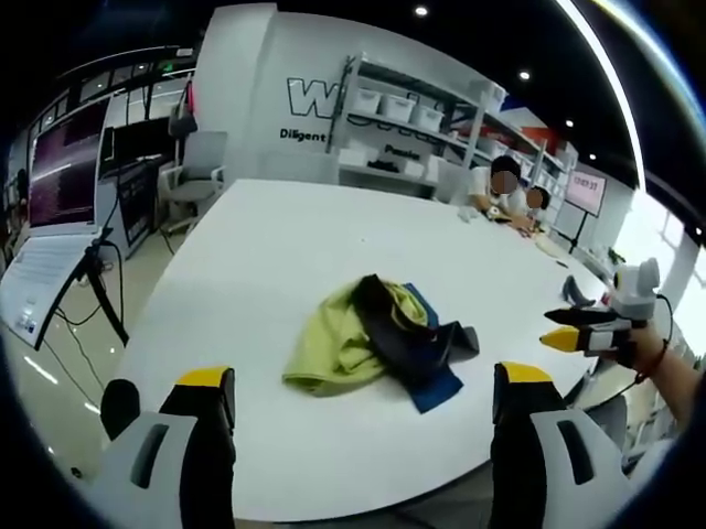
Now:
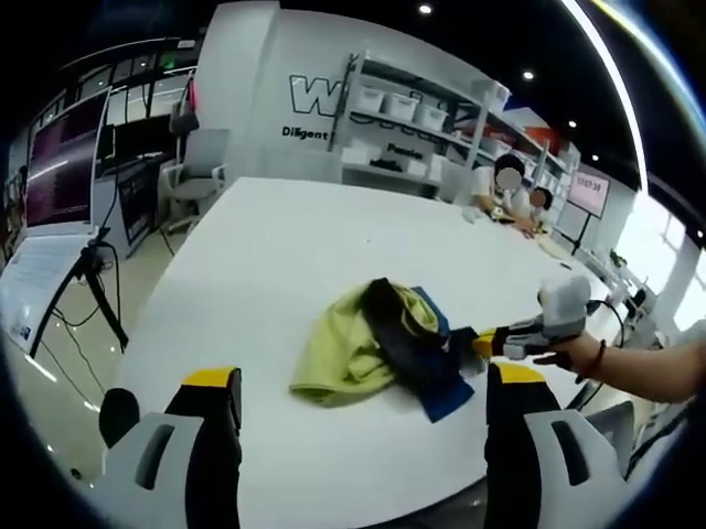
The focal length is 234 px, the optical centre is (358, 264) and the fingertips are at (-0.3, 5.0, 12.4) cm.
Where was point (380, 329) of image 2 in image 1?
[370, 323]
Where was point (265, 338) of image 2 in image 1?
[260, 332]
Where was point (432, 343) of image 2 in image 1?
[422, 336]
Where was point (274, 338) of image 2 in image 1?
[269, 332]
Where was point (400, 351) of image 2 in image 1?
[390, 343]
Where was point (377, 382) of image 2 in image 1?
[367, 374]
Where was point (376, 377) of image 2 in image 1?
[366, 368]
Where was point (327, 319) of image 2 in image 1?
[319, 313]
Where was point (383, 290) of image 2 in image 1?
[373, 286]
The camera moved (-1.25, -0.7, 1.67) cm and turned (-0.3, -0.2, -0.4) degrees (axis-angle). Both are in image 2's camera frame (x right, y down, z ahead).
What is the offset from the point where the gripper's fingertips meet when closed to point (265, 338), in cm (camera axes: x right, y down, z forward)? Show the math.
Match in image 1: (260, 332)
Lens distortion: small
Without the rotation = (260, 332) rotated by (0.3, 0.2, 0.4) degrees = (261, 330)
Parallax in y = 330 − 338 = -8 px, too small to triangulate
Depth by eye ≈ 30.5 cm
Right of the camera ≈ -13.3 cm
Down from the camera ≈ 10.7 cm
Offset = (right, down, depth) − fingertips = (-13.3, 10.7, 30.5) − (-0.3, 5.0, 12.4) = (-13.0, 5.7, 18.1) cm
If I closed now, would that point be between the fingertips? no
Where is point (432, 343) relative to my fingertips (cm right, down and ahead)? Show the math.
Match in image 1: (422, 336)
Lens distortion: too large to triangulate
Depth by eye ≈ 31.0 cm
Right of the camera ≈ 10.7 cm
Down from the camera ≈ 11.3 cm
Offset = (right, down, depth) − fingertips = (10.7, 11.3, 31.0) − (-0.3, 5.0, 12.4) = (11.0, 6.3, 18.6) cm
If I closed now, would that point be between the fingertips? no
